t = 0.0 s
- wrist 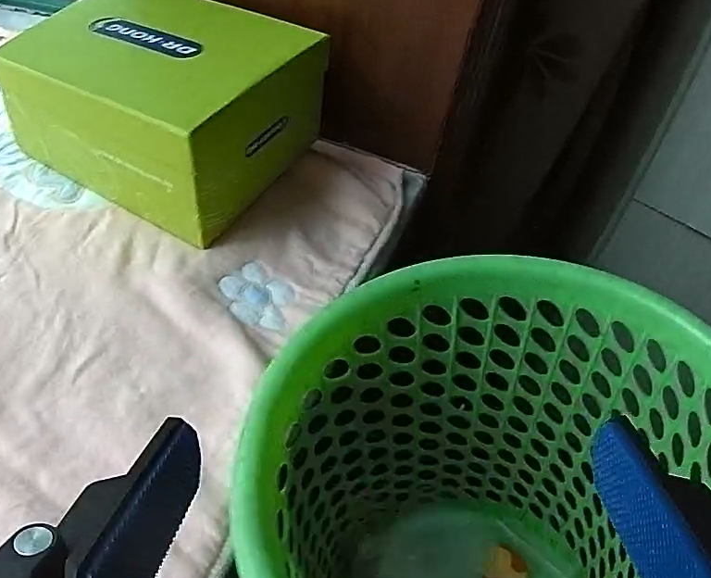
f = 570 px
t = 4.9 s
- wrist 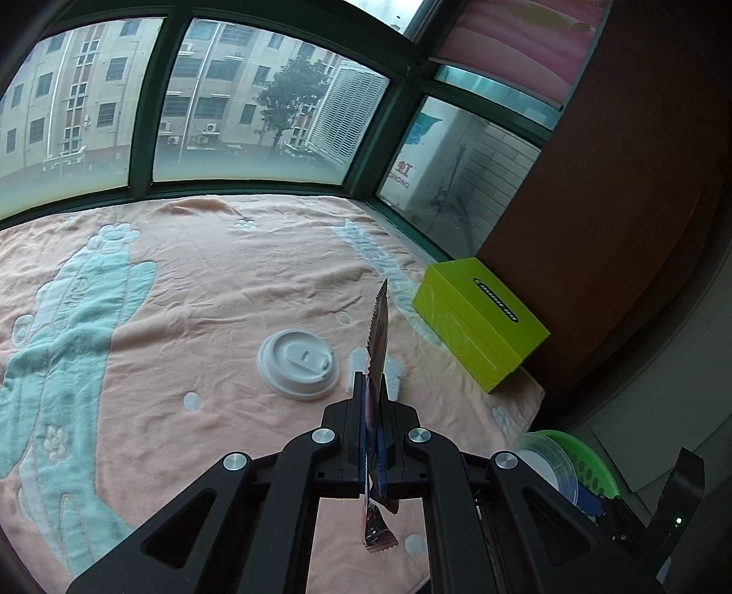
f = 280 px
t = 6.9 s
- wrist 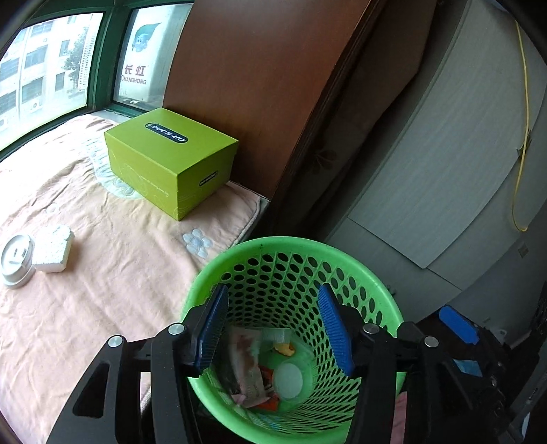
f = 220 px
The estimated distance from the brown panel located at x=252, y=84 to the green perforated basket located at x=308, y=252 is 28 cm.
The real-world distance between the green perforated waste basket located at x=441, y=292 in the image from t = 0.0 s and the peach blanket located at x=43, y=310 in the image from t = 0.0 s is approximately 23 cm.
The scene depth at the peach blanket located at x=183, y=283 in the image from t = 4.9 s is 32 cm.
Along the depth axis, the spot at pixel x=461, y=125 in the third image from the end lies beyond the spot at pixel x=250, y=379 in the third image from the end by 14 cm.
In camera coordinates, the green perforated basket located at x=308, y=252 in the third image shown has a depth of 31 cm.
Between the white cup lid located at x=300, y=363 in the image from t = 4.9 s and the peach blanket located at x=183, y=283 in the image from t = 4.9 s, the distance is 20 cm.
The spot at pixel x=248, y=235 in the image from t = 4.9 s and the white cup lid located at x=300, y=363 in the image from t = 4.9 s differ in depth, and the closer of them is the white cup lid located at x=300, y=363 in the image from t = 4.9 s.
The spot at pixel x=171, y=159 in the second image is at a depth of 43 cm.
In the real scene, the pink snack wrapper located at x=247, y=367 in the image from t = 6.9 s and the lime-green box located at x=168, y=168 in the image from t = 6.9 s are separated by 31 cm, point to point.
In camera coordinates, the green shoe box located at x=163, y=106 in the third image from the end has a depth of 28 cm.
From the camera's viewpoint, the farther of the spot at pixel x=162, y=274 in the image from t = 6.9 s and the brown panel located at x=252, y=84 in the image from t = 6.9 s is the brown panel located at x=252, y=84 in the image from t = 6.9 s.
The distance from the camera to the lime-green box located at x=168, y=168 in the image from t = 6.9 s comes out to 24 cm.
